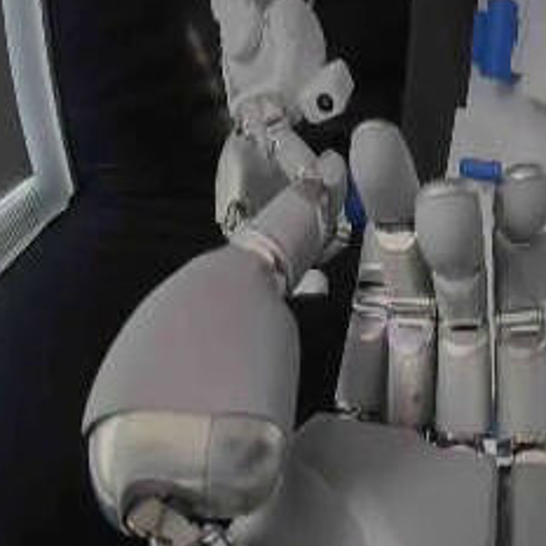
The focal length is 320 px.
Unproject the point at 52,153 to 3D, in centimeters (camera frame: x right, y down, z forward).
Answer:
(-135.7, -53.4, 164.1)

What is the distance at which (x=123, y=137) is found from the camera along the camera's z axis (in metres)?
1.376

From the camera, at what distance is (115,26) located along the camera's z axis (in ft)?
3.556

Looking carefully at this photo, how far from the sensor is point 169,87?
42.88 inches

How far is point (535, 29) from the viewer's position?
5.96 inches

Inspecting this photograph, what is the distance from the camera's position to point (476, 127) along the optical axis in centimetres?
29.1

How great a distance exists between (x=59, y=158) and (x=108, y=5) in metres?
0.925

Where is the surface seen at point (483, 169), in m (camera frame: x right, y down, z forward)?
(0.182, -0.070, 0.228)

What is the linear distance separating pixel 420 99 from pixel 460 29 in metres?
0.250

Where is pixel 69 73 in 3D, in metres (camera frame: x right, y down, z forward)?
(-1.125, -0.804, 1.390)

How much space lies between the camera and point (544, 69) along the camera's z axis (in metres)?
0.146

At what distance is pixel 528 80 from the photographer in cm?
16.6

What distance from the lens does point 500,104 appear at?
239mm

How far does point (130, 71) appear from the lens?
115.9 cm

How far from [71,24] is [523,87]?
182.0cm

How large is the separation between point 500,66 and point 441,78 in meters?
0.271
